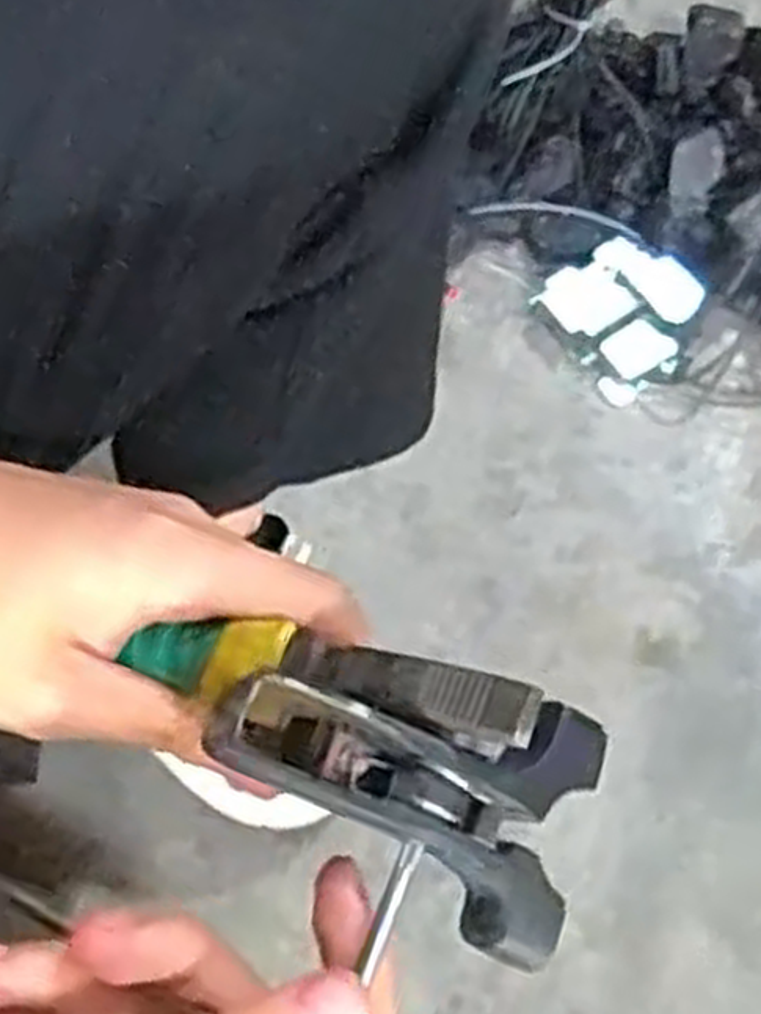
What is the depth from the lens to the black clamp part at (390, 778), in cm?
24.5
